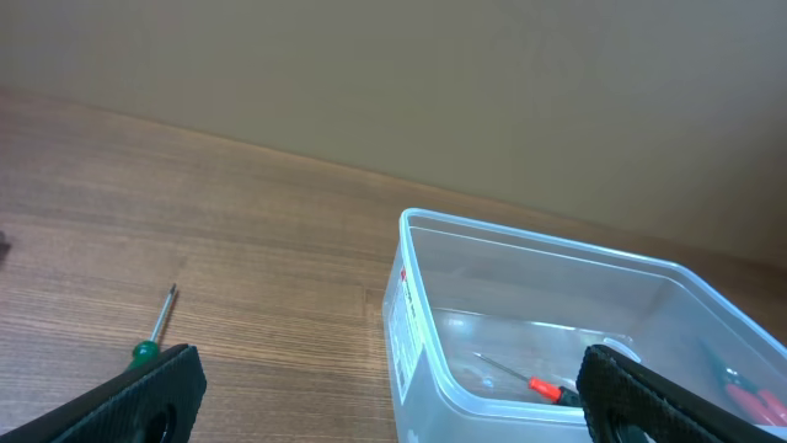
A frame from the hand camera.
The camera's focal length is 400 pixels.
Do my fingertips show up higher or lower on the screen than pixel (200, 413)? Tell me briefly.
The fingertips are higher in the photo.
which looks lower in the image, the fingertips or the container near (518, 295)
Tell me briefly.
In the image, the fingertips appear lower than the container near (518, 295).
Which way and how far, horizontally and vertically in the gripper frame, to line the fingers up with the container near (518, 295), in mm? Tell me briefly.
It's 122 millimetres to the right and 165 millimetres down.
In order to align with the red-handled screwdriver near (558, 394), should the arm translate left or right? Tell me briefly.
Going by the photo, right.
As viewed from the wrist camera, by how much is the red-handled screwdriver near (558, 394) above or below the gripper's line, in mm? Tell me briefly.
Jog 202 millimetres down.
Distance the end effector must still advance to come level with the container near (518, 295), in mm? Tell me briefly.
About 251 millimetres, forward only.
